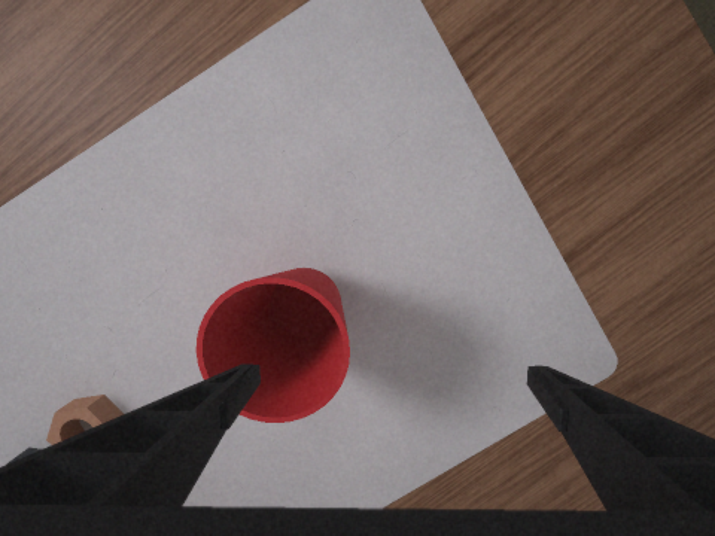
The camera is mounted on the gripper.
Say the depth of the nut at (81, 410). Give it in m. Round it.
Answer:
roughly 0.31 m
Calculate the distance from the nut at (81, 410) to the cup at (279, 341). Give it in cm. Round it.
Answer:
roughly 15 cm
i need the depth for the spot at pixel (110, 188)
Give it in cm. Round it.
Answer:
roughly 31 cm
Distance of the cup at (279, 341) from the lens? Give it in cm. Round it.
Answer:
roughly 30 cm
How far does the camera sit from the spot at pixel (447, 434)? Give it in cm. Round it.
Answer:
roughly 33 cm
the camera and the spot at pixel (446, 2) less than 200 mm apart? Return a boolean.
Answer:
false
